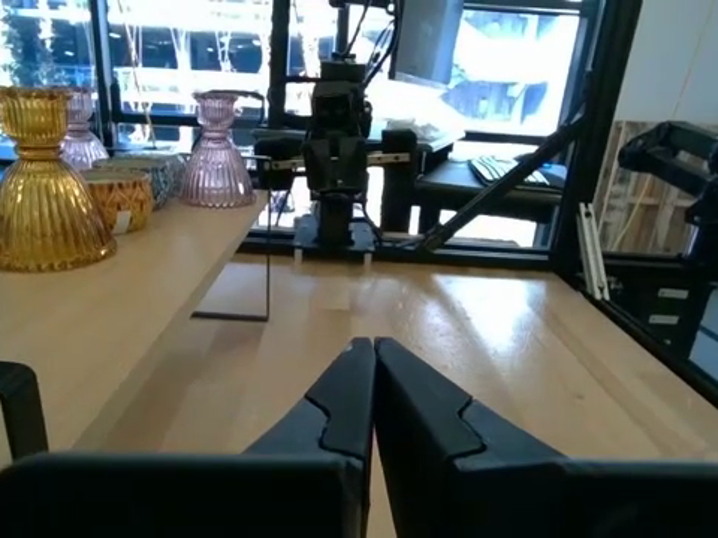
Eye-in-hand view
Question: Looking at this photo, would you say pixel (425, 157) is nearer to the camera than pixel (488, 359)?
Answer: No

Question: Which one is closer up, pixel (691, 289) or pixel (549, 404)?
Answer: pixel (549, 404)

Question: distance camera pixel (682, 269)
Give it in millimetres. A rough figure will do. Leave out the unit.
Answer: 782

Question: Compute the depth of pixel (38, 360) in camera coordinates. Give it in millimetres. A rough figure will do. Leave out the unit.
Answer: 168

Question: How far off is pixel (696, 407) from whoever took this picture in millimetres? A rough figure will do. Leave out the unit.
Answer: 452

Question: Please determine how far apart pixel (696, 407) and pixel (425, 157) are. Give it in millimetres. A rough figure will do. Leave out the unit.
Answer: 856

